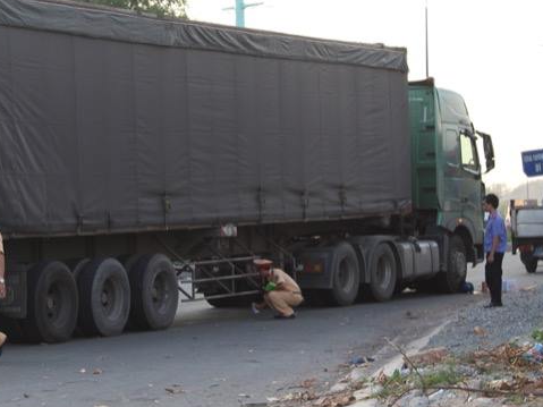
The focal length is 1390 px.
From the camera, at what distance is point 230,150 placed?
1928cm

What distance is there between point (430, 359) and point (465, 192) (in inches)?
558

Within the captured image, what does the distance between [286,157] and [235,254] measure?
164 cm

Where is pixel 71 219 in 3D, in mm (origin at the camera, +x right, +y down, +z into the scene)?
(-2337, 186, 16301)

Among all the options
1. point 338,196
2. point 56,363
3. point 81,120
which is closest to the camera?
point 56,363

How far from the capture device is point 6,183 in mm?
15397

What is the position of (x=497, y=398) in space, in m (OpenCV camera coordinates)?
(1.57, 1.35, 9.65)

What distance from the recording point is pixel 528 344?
12306mm

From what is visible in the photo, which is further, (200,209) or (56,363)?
(200,209)

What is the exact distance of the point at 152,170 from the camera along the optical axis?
696 inches

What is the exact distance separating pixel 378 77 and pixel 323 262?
3.58 m

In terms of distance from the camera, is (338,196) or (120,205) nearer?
(120,205)

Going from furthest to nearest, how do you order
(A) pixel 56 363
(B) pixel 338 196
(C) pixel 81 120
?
(B) pixel 338 196, (C) pixel 81 120, (A) pixel 56 363

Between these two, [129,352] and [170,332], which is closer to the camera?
[129,352]

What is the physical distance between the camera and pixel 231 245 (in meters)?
20.2

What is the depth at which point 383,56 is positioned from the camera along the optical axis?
933 inches

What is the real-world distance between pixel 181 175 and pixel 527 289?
7.79m

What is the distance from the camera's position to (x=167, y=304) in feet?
59.6

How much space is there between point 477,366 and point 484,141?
51.9ft

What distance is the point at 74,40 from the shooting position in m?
16.5

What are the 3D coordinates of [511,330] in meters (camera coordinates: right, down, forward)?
(2.59, 1.37, 14.99)

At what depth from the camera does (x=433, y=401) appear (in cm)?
977

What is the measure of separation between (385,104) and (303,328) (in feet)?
20.7
